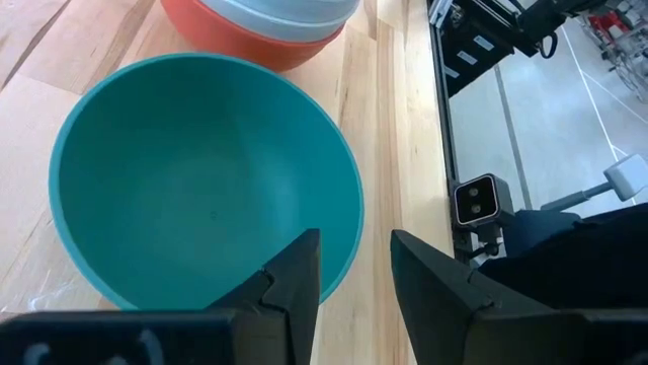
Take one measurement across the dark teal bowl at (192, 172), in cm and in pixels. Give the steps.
Real span ≈ 14.7 cm
Edge pixels: (48, 187), (358, 173)
Span in pixels = √((358 - 48)² + (187 - 173)²) = 310 px
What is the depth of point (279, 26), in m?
0.21
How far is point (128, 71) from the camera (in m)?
0.16
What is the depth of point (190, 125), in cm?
20.8
